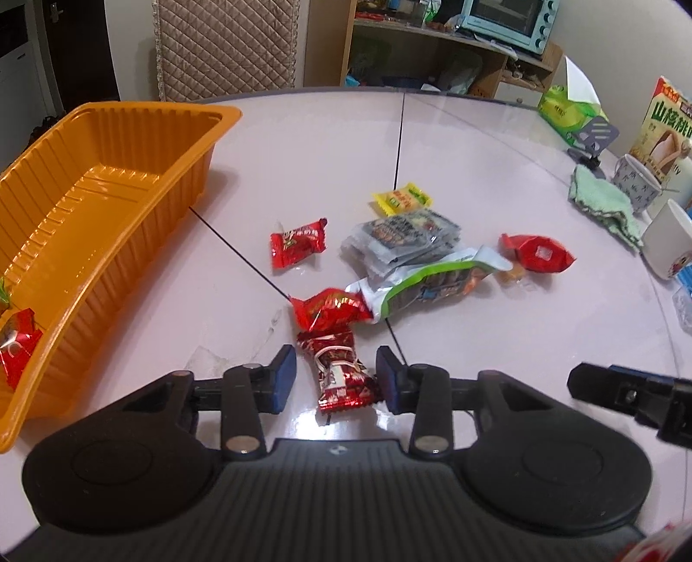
- Could you estimate how far the orange tray @ (108, 208) is from the camera?
- ~230 mm.
- Does the camera see the spot at (555, 111) from a shorter distance than the red candy @ (342, 375)? Reply YES or NO.
- NO.
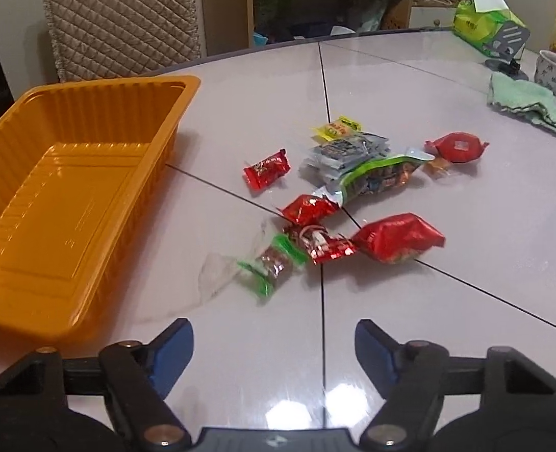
- Could you estimate how far the mint-green cloth @ (528, 102) is from the camera?
- ~421 mm.
- Does the camera see the ribbed orange plastic tray @ (46, 196) from a shorter distance than the spot at (214, 386)? Reply YES or NO.
- NO.
